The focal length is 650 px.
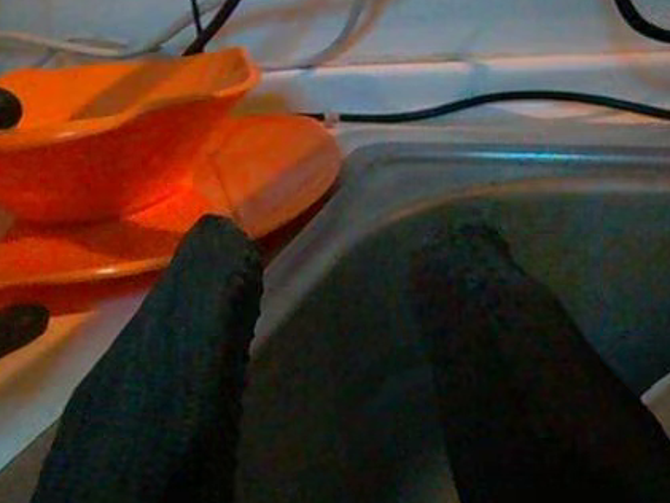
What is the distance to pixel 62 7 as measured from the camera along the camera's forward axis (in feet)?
1.601

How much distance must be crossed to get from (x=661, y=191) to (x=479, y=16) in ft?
0.544

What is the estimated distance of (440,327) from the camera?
0.294 feet

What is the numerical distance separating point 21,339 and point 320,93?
0.283 metres

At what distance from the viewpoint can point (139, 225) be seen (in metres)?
0.293

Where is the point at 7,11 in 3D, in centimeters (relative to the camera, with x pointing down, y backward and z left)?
(-20.3, -51.2, 27.9)

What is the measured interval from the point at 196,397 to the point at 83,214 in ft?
0.808

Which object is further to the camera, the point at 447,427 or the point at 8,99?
the point at 8,99

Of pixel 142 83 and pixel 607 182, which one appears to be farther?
pixel 142 83

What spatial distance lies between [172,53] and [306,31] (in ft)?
0.346

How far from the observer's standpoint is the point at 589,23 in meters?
0.369

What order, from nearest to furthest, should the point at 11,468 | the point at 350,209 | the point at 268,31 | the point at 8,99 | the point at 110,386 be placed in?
1. the point at 110,386
2. the point at 11,468
3. the point at 8,99
4. the point at 350,209
5. the point at 268,31

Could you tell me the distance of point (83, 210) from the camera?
0.930 ft

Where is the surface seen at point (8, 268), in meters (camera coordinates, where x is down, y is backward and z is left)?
(0.007, -0.248, 0.130)

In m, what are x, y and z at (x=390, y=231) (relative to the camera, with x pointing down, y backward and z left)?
(-0.009, -0.282, -0.024)

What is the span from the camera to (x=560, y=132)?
1.204ft

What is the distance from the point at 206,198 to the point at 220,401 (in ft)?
0.848

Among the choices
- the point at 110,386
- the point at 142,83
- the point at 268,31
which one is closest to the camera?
the point at 110,386

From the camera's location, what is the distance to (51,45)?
49.7cm

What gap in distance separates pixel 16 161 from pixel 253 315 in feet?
0.645

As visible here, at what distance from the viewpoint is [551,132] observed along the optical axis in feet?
1.216

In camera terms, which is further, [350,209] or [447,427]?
[350,209]

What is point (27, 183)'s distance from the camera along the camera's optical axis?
25.5cm
